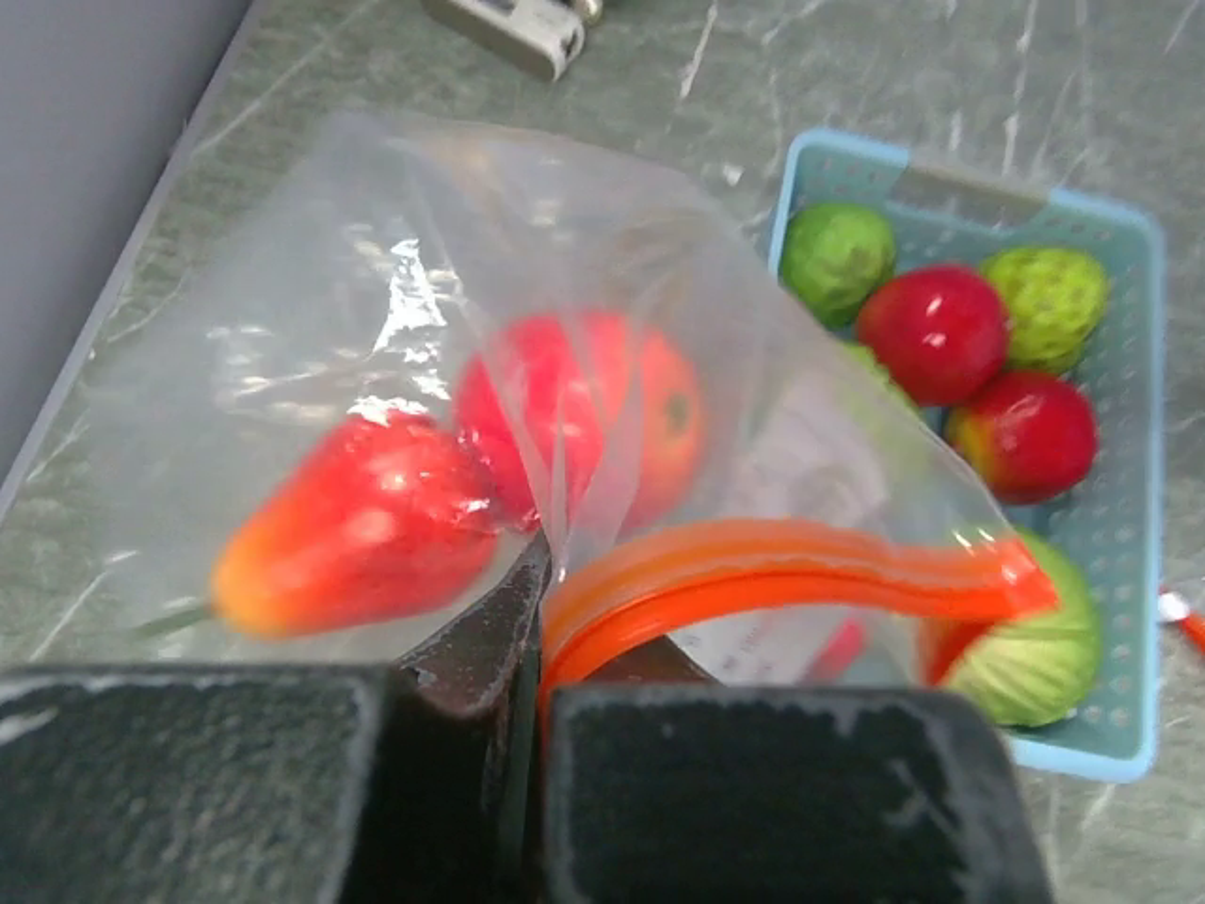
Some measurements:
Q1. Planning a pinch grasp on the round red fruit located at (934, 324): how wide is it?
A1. 0.067 m

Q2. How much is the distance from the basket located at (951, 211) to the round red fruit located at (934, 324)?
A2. 0.095 m

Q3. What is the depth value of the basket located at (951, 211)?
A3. 0.415 m

